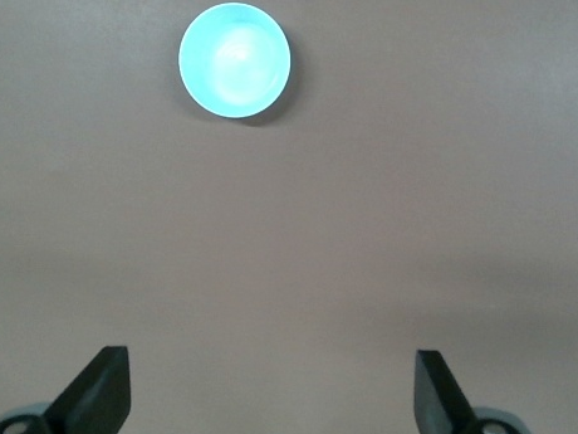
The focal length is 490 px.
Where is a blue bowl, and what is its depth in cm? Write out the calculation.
Location: (234, 48)
Opposite edges: (234, 3), (234, 117)
Size in the image = 117 - 3 = 114 px
Real size ≈ 12.1 cm
Depth = focal length × real size / size in the image = 490 × 12.1 / 114 = 52.0 cm
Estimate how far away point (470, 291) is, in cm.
58.1
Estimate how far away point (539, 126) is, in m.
0.552
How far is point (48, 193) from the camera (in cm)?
58.6
